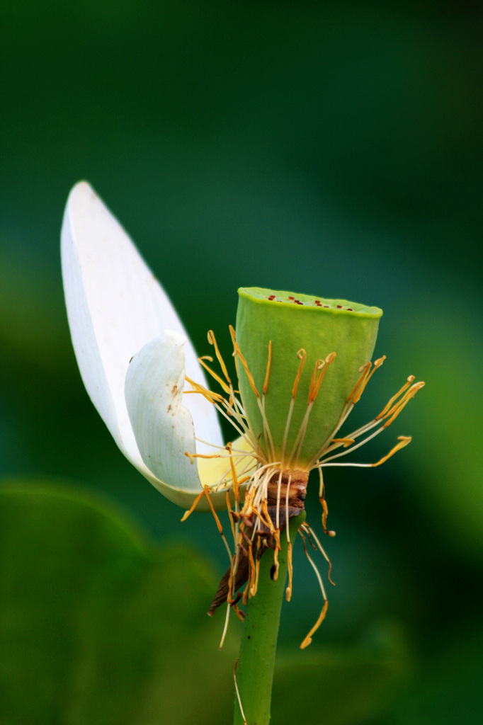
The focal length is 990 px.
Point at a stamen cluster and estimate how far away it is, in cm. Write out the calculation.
Pixel: (280, 476)
Edges: (221, 643), (332, 352)
Apparent span = sqrt((332 - 221)**2 + (643 - 352)**2) = 311 px
Actual span ~ 8.3 cm
Depth = focal length * actual span / apparent span = 990 * 8.3 / 311 = 26.4 cm
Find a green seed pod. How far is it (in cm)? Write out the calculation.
Pixel: (299, 368)
Edges: (285, 465), (309, 296)
Apparent span = sqrt((309 - 285)**2 + (465 - 296)**2) = 171 px
Actual span ~ 4.5 cm
Depth = focal length * actual span / apparent span = 990 * 4.5 / 171 = 26.1 cm
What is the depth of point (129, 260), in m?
0.33
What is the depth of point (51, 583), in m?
0.33
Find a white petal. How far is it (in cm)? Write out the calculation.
Pixel: (116, 314)
Edges: (74, 187), (142, 469)
Apparent span = sqrt((142 - 74)**2 + (469 - 187)**2) = 290 px
Actual span ~ 9.0 cm
Depth = focal length * actual span / apparent span = 990 * 9.0 / 290 = 30.7 cm
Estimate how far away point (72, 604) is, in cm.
32.4
